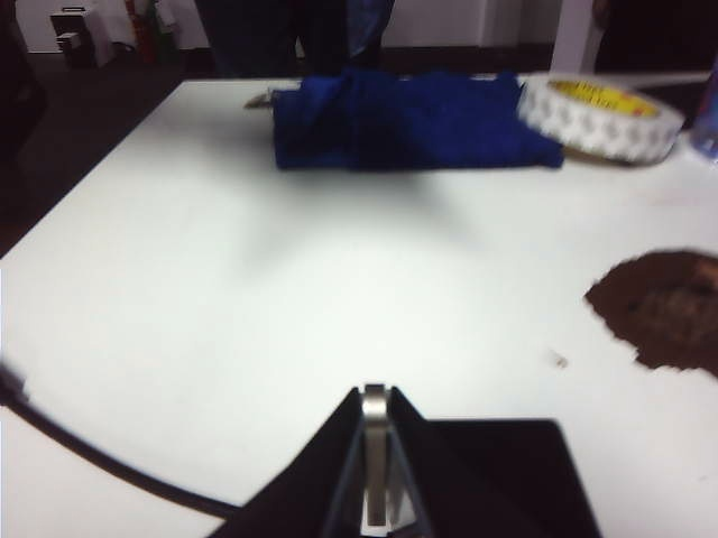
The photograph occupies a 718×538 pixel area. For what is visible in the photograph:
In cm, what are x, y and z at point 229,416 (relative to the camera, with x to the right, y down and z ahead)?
(-5.0, 5.5, 18.8)

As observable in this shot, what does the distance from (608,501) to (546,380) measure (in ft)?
0.165

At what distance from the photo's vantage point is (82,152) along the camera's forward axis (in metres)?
2.203

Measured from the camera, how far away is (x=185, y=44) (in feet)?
11.349

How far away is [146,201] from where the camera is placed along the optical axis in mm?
324

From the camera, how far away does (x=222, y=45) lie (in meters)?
0.754

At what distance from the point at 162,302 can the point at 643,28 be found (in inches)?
34.97

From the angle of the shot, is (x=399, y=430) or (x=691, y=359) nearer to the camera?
(x=399, y=430)

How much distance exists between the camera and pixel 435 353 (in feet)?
0.696

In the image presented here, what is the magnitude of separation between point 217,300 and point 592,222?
21.3 centimetres

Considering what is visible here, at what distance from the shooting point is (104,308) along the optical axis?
0.787 feet

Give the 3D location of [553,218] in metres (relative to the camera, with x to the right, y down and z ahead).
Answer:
(0.110, -0.029, 0.300)

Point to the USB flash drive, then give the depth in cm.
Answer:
(373, 472), 9.4 cm

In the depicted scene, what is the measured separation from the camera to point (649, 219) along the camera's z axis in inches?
11.80

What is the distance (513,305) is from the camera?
0.236 m

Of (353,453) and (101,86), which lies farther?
(101,86)

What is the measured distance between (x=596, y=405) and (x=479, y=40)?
135.33 inches

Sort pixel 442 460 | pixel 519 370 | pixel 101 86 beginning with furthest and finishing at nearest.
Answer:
pixel 101 86, pixel 519 370, pixel 442 460
